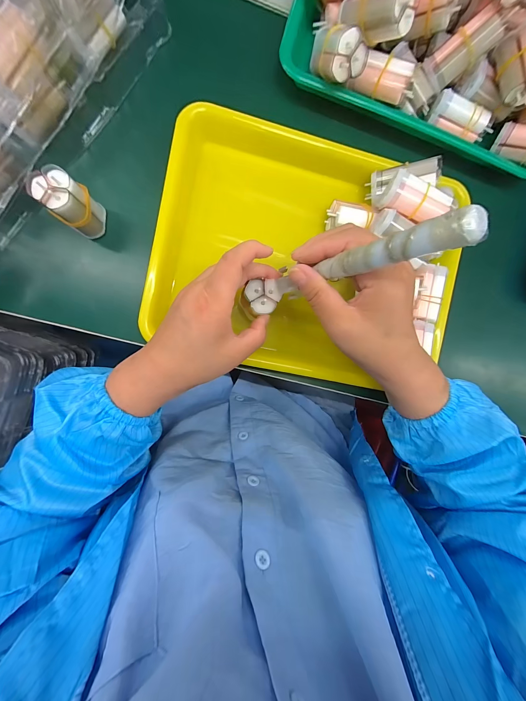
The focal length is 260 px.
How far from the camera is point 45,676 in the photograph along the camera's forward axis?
13.3cm

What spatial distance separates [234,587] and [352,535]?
95mm

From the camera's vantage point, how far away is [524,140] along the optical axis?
296 millimetres

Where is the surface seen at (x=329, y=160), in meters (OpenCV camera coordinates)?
(0.076, -0.219, 0.304)

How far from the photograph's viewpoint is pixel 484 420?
22.3cm

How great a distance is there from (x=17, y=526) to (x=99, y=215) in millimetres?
290

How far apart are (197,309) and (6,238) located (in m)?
0.241

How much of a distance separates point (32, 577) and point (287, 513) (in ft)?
0.612

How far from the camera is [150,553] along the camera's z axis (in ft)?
0.579

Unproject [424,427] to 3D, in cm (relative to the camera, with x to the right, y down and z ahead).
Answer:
(14.7, 7.0, 23.9)

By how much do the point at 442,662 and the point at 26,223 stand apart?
478 millimetres

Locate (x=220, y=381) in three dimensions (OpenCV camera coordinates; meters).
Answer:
(-0.072, 0.052, 0.447)

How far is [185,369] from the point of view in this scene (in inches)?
8.29

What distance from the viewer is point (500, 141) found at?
30.6 centimetres

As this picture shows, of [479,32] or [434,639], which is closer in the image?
[434,639]

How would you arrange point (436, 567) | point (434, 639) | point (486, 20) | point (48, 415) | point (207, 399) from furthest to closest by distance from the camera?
point (207, 399) → point (486, 20) → point (48, 415) → point (436, 567) → point (434, 639)

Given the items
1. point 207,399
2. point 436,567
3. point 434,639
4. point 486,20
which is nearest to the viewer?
point 434,639

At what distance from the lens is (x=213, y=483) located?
0.817 feet

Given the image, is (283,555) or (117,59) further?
(117,59)

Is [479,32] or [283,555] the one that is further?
[479,32]

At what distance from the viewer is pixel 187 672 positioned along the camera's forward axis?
0.131 m

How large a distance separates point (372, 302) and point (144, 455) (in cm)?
26.8

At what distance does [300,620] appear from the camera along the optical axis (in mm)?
176
